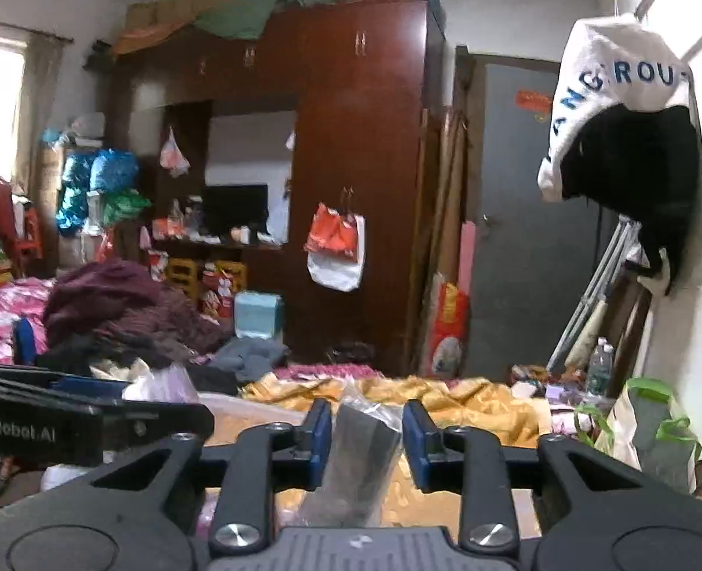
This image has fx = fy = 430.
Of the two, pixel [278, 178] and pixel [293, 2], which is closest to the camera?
pixel [293, 2]
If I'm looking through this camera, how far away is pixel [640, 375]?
1.26 m
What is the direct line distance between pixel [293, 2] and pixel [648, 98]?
2.33 m
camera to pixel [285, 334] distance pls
2.73 m
